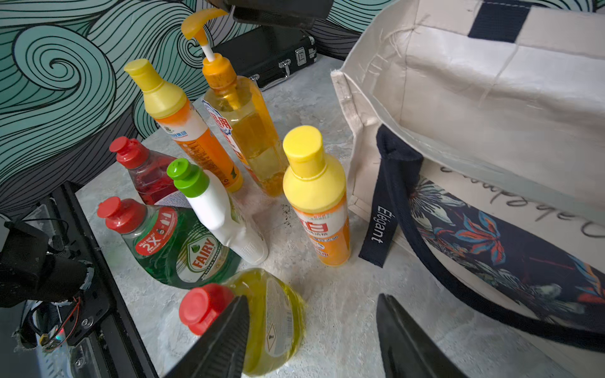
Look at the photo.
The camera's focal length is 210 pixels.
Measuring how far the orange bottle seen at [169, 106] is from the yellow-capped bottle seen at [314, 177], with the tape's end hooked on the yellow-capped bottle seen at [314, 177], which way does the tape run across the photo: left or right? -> Left.
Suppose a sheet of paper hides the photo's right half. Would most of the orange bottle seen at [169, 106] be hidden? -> No.
